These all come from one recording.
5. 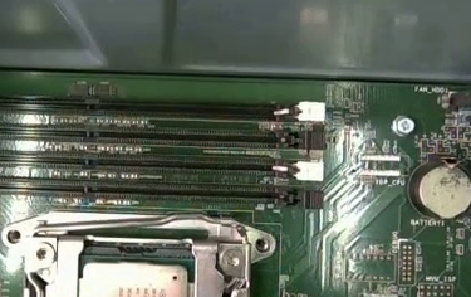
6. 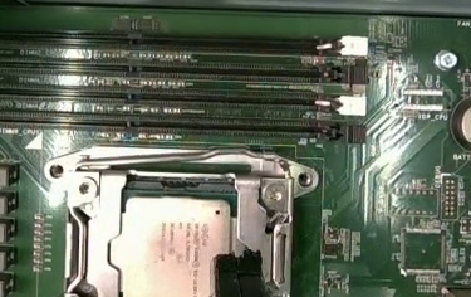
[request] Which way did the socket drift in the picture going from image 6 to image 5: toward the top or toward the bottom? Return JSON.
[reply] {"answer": "toward the bottom"}
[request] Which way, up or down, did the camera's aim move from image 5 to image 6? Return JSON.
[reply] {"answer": "down"}
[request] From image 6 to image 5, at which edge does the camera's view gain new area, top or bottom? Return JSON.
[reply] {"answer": "top"}
